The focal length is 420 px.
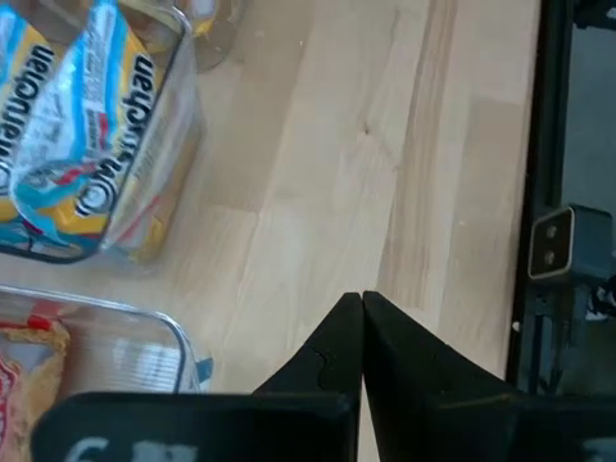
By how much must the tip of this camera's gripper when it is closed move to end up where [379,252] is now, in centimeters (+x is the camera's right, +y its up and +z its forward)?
(3.8, 0.5, 19.0)

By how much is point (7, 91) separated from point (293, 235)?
191 mm

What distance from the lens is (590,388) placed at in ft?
3.277

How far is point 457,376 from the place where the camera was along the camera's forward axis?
0.062 m

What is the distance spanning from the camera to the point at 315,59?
34.5 centimetres

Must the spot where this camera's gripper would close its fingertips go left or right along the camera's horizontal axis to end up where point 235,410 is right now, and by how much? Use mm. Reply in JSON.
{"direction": "left", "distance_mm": 19}

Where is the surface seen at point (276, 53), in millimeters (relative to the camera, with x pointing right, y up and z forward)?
(-26, 148, 348)

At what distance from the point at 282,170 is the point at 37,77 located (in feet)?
0.533

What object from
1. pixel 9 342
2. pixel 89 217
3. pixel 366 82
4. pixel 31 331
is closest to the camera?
pixel 89 217

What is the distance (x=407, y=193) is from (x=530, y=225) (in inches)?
3.65

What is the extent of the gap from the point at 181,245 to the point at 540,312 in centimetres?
25.7

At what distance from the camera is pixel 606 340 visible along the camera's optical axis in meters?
1.027

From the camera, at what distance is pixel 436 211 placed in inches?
12.11

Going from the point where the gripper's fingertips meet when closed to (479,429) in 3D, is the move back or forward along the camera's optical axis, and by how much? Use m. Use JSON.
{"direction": "back", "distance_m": 0.067}

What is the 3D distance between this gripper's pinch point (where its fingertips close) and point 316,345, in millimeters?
37

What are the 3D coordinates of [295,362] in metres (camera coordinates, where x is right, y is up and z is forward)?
(-0.002, -0.021, 0.068)

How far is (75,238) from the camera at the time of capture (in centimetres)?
20.7

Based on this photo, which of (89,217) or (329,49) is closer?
(89,217)

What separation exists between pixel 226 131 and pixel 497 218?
0.217 meters

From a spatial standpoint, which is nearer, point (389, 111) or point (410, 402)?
point (410, 402)

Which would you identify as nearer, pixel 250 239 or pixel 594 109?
pixel 250 239

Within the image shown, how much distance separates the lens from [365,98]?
13.18 inches

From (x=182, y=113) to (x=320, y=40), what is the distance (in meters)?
0.176

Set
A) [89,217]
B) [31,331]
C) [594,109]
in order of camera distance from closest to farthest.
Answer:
[89,217], [31,331], [594,109]

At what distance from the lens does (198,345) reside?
0.282m

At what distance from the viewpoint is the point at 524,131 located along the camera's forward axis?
32.7cm

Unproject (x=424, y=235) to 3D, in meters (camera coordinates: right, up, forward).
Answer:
(0.085, -0.003, 0.302)
